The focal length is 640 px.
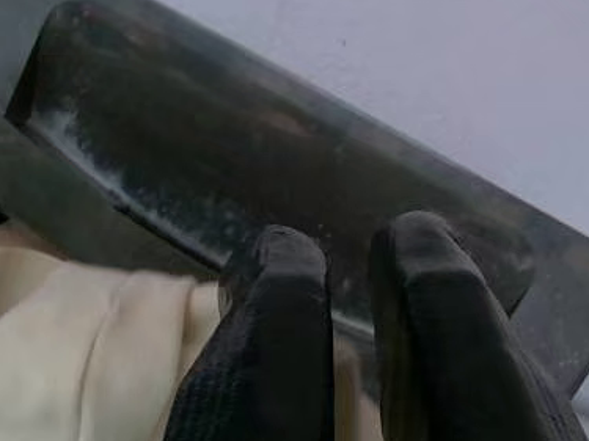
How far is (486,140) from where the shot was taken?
519mm

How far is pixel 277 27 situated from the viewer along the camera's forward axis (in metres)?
0.521

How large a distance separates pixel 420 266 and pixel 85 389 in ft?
0.256

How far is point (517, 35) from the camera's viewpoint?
0.499 metres

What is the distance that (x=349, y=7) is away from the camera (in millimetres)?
510

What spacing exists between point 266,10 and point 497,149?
0.221m

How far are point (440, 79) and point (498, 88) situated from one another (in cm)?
4.7

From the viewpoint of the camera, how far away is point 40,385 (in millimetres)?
128

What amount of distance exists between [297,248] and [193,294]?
0.171 ft

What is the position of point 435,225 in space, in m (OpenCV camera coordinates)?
(0.020, 0.001, 0.092)

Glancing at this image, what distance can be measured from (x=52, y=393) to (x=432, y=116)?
442 mm

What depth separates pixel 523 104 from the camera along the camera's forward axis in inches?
20.04

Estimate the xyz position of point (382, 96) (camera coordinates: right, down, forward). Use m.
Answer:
(0.072, -0.102, 0.523)

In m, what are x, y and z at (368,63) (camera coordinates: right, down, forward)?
(0.060, -0.128, 0.518)

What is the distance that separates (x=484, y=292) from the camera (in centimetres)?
7.3

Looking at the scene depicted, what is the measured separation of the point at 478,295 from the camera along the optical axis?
72mm

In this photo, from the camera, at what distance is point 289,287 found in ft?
0.245
